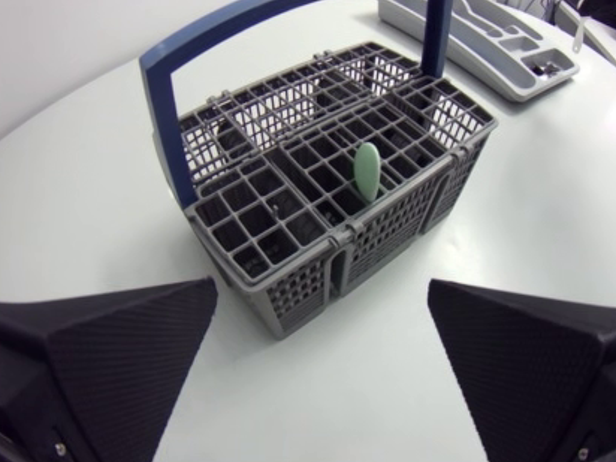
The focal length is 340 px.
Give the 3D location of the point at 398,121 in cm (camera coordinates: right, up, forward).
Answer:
(6.1, 7.4, 21.6)

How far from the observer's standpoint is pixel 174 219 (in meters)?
0.325

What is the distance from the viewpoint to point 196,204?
0.593ft

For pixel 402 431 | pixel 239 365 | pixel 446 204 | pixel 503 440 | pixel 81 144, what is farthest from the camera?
pixel 81 144

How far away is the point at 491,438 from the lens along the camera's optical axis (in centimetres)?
7.1

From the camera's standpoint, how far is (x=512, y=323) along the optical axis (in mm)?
68

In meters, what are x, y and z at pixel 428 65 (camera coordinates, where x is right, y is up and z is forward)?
(0.097, 0.133, 0.239)

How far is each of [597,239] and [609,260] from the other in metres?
0.030

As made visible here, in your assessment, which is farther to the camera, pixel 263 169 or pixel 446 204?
pixel 446 204

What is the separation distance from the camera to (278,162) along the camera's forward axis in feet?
0.692

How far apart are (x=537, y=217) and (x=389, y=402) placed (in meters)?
0.252

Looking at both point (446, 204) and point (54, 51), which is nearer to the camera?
point (446, 204)

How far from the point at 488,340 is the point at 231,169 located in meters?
0.166

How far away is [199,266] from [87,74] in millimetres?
489

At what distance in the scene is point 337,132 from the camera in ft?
0.705

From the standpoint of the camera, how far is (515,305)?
68mm

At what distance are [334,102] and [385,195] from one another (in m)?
0.090

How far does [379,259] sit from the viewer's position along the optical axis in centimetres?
26.3

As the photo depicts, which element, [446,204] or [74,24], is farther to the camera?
[74,24]

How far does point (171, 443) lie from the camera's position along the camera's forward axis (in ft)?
0.703

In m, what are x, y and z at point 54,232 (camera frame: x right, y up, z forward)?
(-0.299, -0.009, 0.319)

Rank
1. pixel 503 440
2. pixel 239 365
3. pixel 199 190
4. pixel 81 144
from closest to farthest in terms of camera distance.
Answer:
1. pixel 503 440
2. pixel 199 190
3. pixel 239 365
4. pixel 81 144

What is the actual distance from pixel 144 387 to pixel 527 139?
480 millimetres
